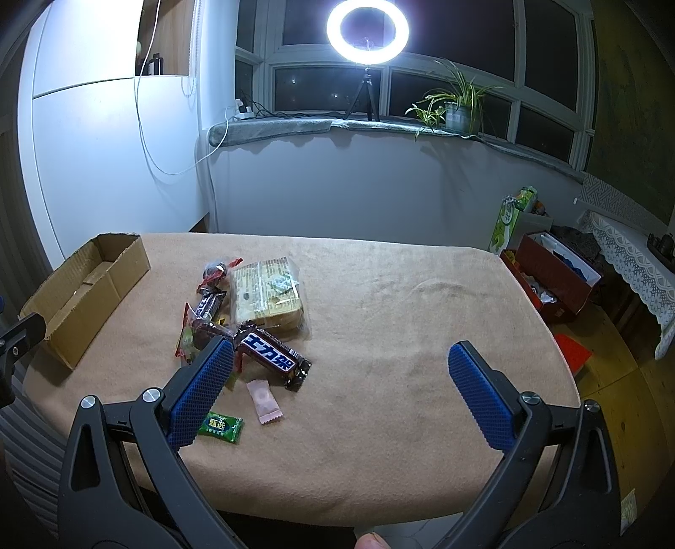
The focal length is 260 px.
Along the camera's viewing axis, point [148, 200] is 0.541 meters out.
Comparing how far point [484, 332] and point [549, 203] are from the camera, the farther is point [549, 203].
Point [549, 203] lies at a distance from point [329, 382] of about 1.100 meters.
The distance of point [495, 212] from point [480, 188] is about 0.124 meters.
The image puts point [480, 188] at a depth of 0.803 meters.
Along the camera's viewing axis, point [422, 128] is 0.708 meters out.
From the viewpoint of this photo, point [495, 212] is 0.849 meters away.
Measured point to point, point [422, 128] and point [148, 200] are 0.834 meters apart.
